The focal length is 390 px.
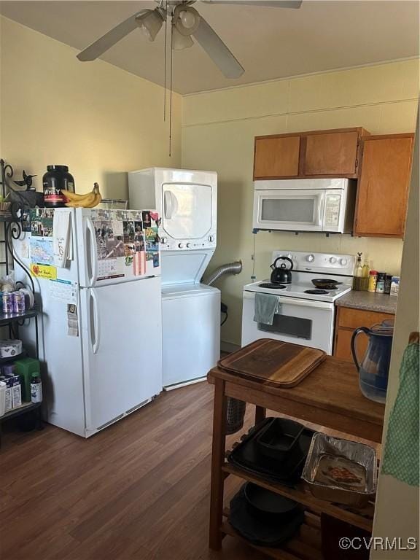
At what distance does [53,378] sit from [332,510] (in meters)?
2.03

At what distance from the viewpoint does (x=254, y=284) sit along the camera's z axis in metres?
3.42

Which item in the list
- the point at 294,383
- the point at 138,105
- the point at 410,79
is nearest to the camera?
the point at 294,383

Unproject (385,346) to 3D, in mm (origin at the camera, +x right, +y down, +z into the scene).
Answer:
(576, 219, 1269)

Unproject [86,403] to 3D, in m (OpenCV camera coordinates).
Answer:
(-0.82, 0.82, 2.57)

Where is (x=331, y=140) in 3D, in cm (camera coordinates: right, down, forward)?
(96, -110, 305)

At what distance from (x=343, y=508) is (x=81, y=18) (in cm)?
306

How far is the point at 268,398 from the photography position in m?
1.51

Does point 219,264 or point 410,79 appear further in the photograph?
point 219,264

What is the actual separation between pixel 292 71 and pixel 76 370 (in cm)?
303

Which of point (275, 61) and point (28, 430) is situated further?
point (275, 61)

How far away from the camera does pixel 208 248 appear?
3.58m

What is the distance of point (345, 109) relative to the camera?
3324 mm

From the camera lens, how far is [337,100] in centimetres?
335

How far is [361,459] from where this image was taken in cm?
162

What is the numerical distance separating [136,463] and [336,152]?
8.74 ft

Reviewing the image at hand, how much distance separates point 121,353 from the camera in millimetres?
2760

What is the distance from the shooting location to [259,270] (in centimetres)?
397

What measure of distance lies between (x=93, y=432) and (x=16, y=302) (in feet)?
3.33

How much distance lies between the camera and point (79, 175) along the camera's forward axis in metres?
3.20

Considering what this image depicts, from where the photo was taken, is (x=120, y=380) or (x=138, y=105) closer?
(x=120, y=380)

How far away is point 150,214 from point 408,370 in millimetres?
2316

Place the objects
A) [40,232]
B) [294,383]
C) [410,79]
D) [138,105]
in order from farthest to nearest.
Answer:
[138,105], [410,79], [40,232], [294,383]
